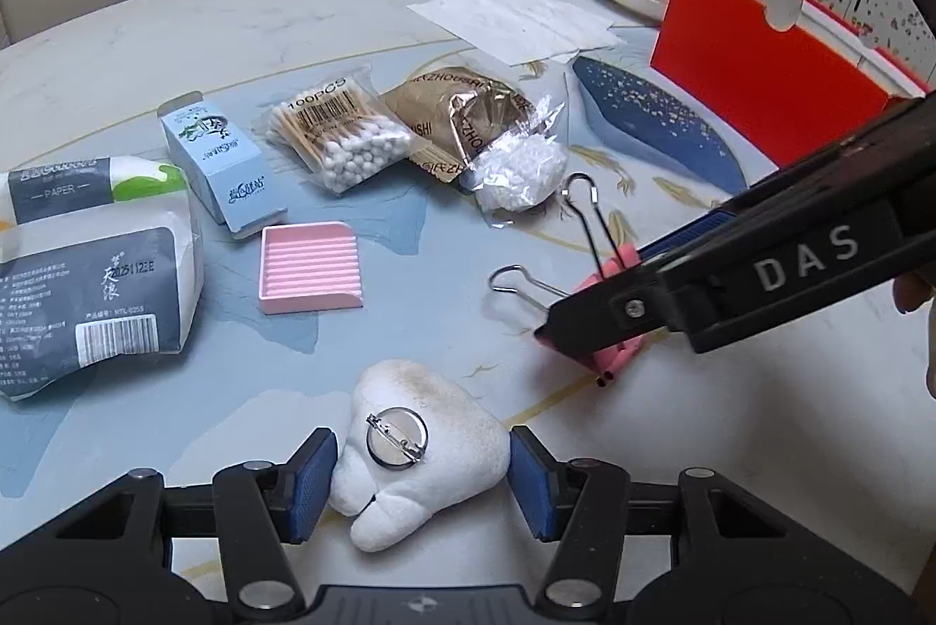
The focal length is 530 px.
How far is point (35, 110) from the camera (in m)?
0.31
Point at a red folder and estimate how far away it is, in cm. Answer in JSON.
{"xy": [756, 73], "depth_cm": 31.1}
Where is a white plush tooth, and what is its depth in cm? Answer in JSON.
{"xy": [420, 458], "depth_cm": 13.8}
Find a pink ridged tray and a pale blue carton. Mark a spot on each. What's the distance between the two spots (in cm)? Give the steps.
Pink ridged tray: at (312, 269), depth ≈ 22.4 cm
Pale blue carton: at (221, 160), depth ≈ 22.1 cm
Gap in the image plane ≈ 6.7 cm
Depth gap = 22.4 - 22.1 = 0.3 cm
Straight-line distance = √(gap in the image plane² + depth gap²) = √(6.7² + 0.3²) = 6.7 cm
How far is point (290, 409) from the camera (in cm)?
18.6
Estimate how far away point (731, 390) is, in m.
0.20
